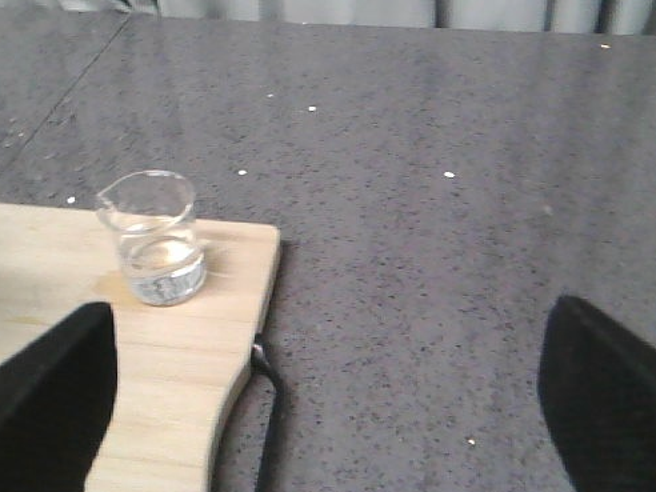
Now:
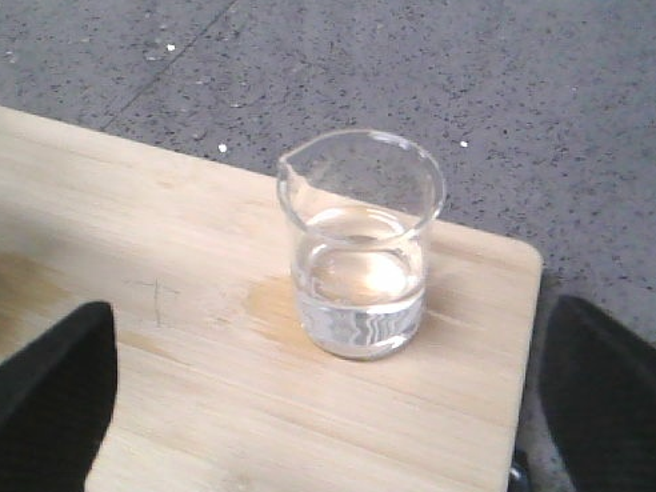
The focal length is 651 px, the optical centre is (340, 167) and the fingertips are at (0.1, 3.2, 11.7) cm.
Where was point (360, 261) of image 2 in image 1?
[161, 248]
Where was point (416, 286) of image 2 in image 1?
[194, 254]
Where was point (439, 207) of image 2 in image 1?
[190, 205]
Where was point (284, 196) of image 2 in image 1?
[105, 217]
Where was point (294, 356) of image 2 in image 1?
[128, 311]
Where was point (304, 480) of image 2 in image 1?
[138, 369]
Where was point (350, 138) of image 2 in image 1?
[138, 177]
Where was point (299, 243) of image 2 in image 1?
[121, 245]
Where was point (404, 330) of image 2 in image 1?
[194, 284]
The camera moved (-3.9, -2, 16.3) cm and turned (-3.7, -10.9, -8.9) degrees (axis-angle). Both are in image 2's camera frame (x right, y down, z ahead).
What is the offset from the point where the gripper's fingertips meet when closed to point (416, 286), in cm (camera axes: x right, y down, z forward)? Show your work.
Same point in image 1: (194, 254)
Lens distortion: small
With the camera's turn undone = (194, 254) rotated by (3.7, 10.9, 8.9) degrees = (312, 196)
Parallax in x = 312 − 416 = -104 px
Pixels from centre = 312 − 340 = -28 px
Depth = (focal length × move right − pixels from centre × move ahead) / parallax = (651 × (-3.9) − (-28) × 16.3) / (-104) = (-2538.9 − (-456.4)) / (-104) = -2082.5 / (-104) = 20.0 cm
Right of the camera = (x − centre x) × depth / focal length = (416 − 340) × 20.0 / 651 = 2.3 cm
Down from the camera = (y − centre y) × depth / focal length = (286 − 167) × 20.0 / 651 = 3.7 cm
Offset = (right, down, depth) − fingertips = (2.3, 3.7, 20.0) − (0.1, 3.2, 11.7) = (2.2, 0.5, 8.3) cm
Would the fingertips close on that exact spot? no
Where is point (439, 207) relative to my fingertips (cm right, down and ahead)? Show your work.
Same point in image 1: (190, 205)
Lens distortion: small
With the camera's turn undone = (190, 205) rotated by (3.7, 10.9, 8.9) degrees = (315, 149)
Parallax in x = 315 − 439 = -124 px
Pixels from centre = 315 − 340 = -25 px
Depth = (focal length × move right − pixels from centre × move ahead) / parallax = (651 × (-3.9) − (-25) × 16.3) / (-124) = (-2538.9 − (-407.5)) / (-124) = -2131.4 / (-124) = 17.2 cm
Right of the camera = (x − centre x) × depth / focal length = (439 − 340) × 17.2 / 651 = 2.6 cm
Down from the camera = (y − centre y) × depth / focal length = (207 − 167) × 17.2 / 651 = 1.1 cm
Offset = (right, down, depth) − fingertips = (2.6, 1.1, 17.2) − (0.1, 3.2, 11.7) = (2.5, -2.1, 5.5) cm
Would the fingertips close on that exact spot? no
